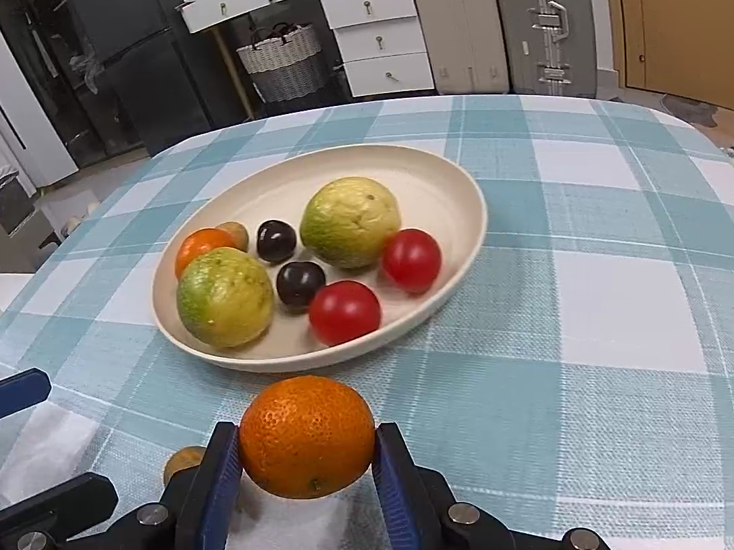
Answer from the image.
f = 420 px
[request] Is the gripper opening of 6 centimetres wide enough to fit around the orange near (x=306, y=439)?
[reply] yes
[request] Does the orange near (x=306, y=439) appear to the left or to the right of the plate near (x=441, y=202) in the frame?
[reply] left
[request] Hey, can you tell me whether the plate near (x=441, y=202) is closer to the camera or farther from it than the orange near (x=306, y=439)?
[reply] farther
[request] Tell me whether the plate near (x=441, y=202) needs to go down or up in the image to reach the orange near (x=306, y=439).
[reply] down
